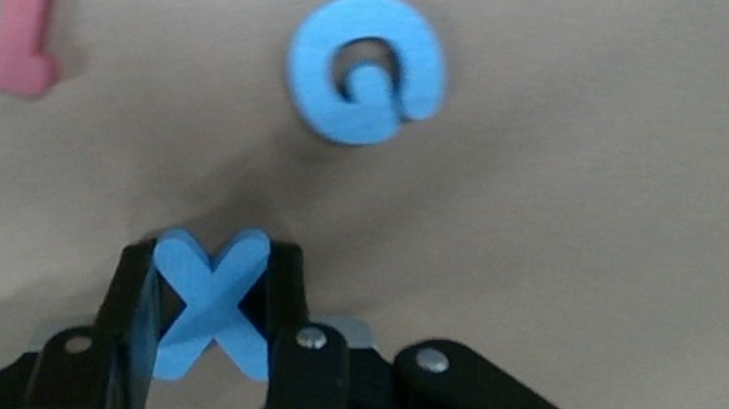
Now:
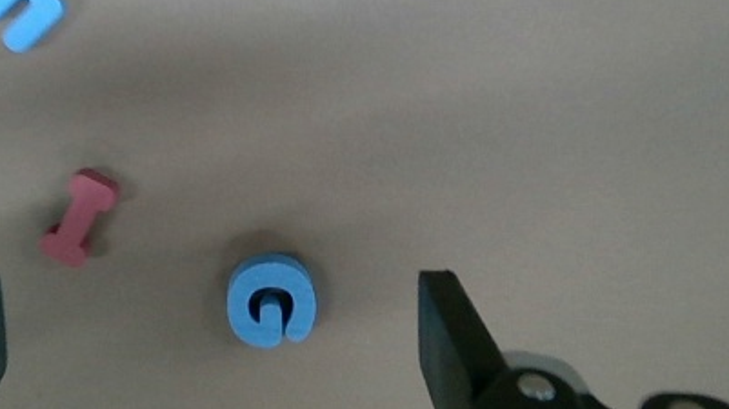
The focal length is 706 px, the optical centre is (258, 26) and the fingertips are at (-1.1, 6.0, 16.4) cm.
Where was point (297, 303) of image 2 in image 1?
[408, 53]
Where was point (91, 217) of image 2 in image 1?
[39, 0]
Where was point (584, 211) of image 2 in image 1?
out of view
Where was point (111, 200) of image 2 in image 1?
out of view
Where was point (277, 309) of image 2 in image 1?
[378, 73]
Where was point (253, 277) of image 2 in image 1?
[323, 29]
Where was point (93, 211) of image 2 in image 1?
out of view
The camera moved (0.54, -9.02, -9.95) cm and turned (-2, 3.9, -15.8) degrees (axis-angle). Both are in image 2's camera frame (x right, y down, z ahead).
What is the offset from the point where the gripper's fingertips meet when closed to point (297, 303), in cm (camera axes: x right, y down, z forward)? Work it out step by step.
In image 1: (408, 53)
Lens distortion: small
Corrected for the turn = (408, 53) rotated by (2, -3.9, 15.8) degrees = (349, 61)
Shift in y = 61 - 303 = -242 px
Pixels from centre = 61 - 26 = 35 px
Depth = (focal length · move down - pixels from centre · move ahead) / shift = (706 · (-9.02) - 35 · (-9.95)) / (-242) = (-6368.12 - (-348.25)) / (-242) = -6019.87 / (-242) = 24.9 cm
Right of the camera = (x - centre x) · depth / focal length = (297 - 258) · 24.9 / 706 = 1.4 cm
Down from the camera = (y - centre y) · depth / focal length = (303 - 26) · 24.9 / 706 = 9.8 cm
From the fingertips = (right, down, depth) - fingertips = (1.4, 9.8, 24.9) - (-1.1, 6.0, 16.4) = (2.5, 3.8, 8.5) cm
Would the fingertips close on that exact spot? no
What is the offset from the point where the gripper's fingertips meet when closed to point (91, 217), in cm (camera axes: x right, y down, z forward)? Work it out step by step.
In image 1: (39, 0)
Lens distortion: small
Corrected for the turn = (39, 0) rotated by (2, -3.9, 15.8) degrees = (4, -92)
Shift in y = -92 - 217 = -309 px
Pixels from centre = -92 - 26 = -118 px
Depth = (focal length · move down - pixels from centre · move ahead) / shift = (706 · (-9.02) - (-118) · (-9.95)) / (-309) = (-6368.12 - 1174.1) / (-309) = -7542.22 / (-309) = 24.4 cm
Right of the camera = (x - centre x) · depth / focal length = (91 - 258) · 24.4 / 706 = -5.8 cm
Down from the camera = (y - centre y) · depth / focal length = (217 - 26) · 24.4 / 706 = 6.6 cm
From the fingertips = (right, down, depth) - fingertips = (-5.8, 6.6, 24.4) - (-1.1, 6.0, 16.4) = (-4.7, 0.6, 8.0) cm
Would the fingertips close on that exact spot? no
